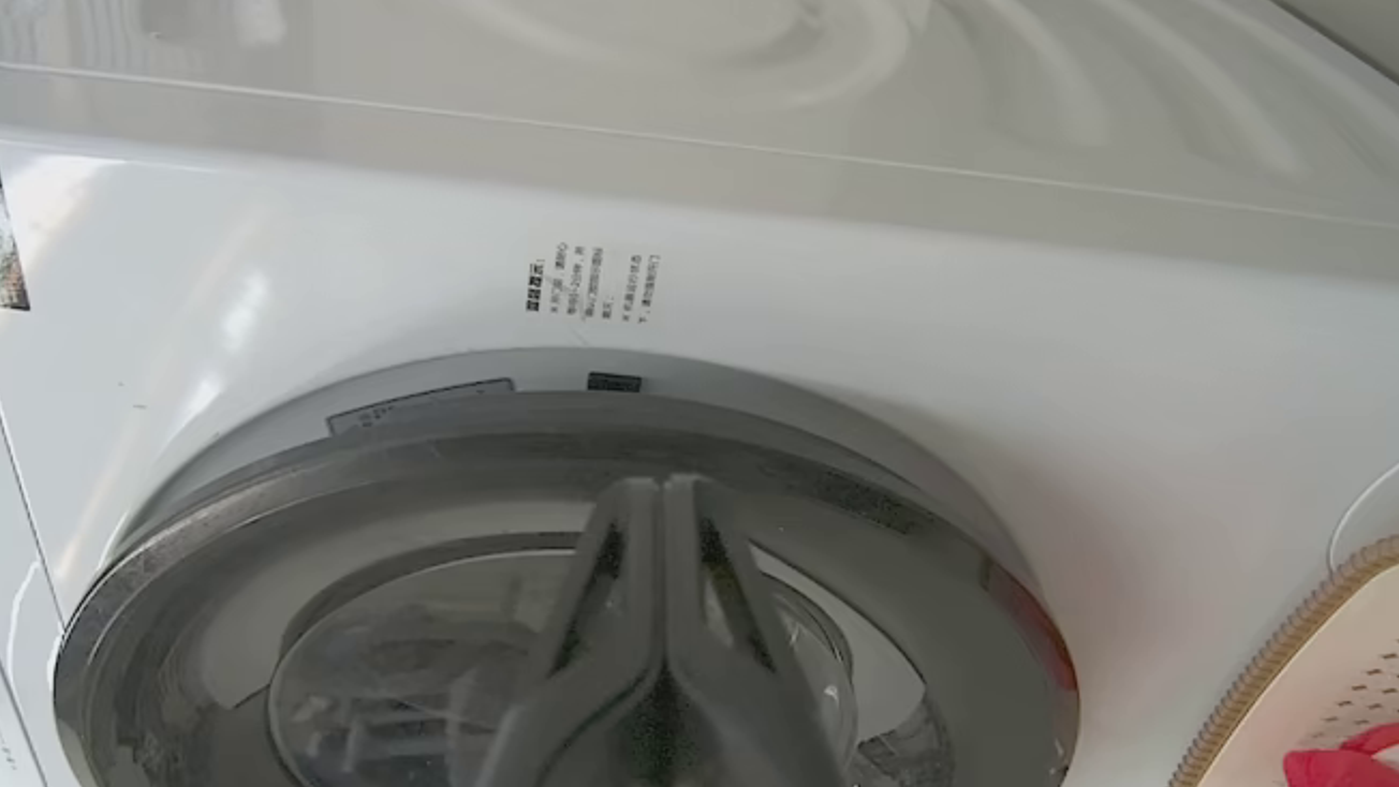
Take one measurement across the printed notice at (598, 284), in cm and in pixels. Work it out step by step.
Physical size ~ 4.9 cm
Edges: (527, 280), (657, 288)
Size in pixels = sqrt((657 - 527)**2 + (288 - 280)**2) = 130 px
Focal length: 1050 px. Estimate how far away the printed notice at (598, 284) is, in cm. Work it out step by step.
Distance from the camera = focal length * physical size / size in pixels = 1050 * 4.9 / 130 = 39.6 cm
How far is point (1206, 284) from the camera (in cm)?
38.9
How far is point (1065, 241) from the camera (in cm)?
38.7
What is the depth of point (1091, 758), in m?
0.56
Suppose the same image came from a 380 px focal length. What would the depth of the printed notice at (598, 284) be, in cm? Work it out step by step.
Distance from the camera = focal length * physical size / size in pixels = 380 * 4.9 / 130 = 14.3 cm
